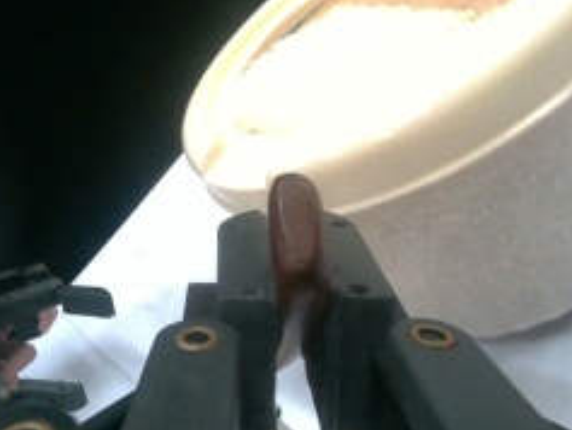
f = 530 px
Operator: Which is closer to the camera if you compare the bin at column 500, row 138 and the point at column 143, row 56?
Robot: the bin at column 500, row 138
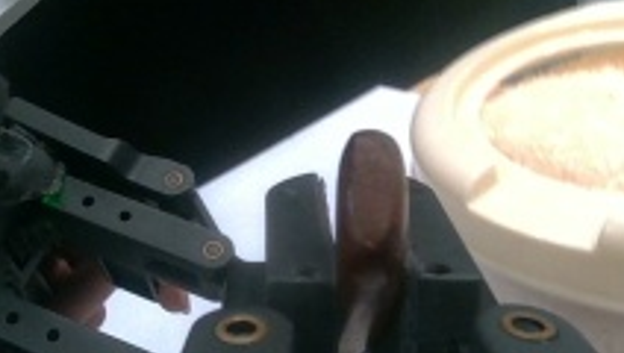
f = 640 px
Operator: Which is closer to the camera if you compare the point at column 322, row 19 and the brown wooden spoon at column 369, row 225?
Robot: the brown wooden spoon at column 369, row 225
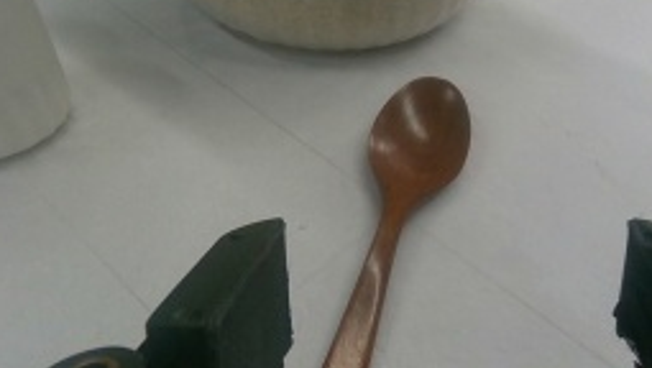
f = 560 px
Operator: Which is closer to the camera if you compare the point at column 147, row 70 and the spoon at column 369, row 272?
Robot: the spoon at column 369, row 272
